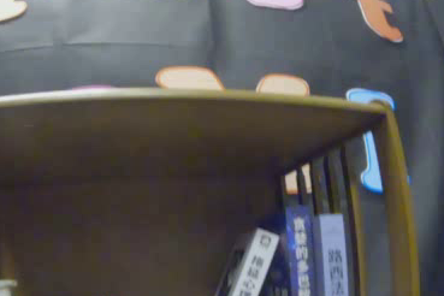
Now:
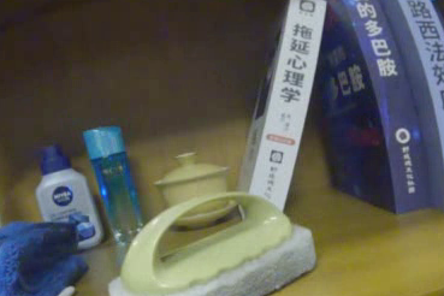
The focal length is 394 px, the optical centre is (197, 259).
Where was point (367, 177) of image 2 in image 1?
out of view
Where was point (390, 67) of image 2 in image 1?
[306, 295]
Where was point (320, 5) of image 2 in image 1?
[274, 241]
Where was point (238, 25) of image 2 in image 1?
[216, 224]
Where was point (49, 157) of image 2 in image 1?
out of view
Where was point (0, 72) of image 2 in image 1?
[36, 224]
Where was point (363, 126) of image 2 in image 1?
out of view
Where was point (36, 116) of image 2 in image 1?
[58, 267]
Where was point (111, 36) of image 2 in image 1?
[124, 217]
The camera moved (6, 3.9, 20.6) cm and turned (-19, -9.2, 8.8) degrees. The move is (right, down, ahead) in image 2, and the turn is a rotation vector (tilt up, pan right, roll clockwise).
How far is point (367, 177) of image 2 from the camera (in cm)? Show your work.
In image 1: out of view, so can't triangulate
Depth by eye: about 33.8 cm
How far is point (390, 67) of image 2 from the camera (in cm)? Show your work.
In image 1: (306, 295)
Lens distortion: too large to triangulate
Depth by eye: about 25.3 cm
